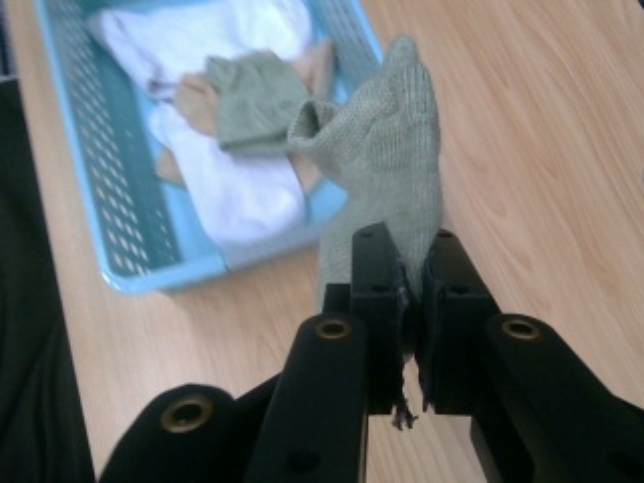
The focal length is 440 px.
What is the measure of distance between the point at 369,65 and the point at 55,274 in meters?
0.289

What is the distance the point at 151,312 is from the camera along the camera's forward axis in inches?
13.01

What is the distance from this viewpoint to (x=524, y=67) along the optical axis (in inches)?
16.04

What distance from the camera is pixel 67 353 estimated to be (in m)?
0.349

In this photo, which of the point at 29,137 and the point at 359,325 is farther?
the point at 29,137

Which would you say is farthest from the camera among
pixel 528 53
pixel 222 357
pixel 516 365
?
pixel 528 53

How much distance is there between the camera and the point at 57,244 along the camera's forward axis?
342mm

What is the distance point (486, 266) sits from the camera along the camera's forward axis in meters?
0.351

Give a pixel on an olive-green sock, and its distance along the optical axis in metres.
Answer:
(385, 151), 0.119 metres

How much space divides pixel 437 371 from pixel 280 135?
0.905 feet

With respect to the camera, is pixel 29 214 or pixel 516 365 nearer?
pixel 516 365

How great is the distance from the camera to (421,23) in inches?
16.38

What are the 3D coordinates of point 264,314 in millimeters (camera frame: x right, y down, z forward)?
(-42, 55, 333)

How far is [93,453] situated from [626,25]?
61.2cm

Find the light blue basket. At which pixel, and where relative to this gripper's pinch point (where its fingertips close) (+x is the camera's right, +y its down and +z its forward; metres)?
(107, 202), offset (-0.153, -0.031, 0.178)

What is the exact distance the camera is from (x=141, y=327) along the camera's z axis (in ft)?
1.074

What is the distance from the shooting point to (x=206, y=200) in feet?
1.074

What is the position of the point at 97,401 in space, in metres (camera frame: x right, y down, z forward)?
(-0.153, 0.110, 0.313)

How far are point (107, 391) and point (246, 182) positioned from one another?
6.91 inches
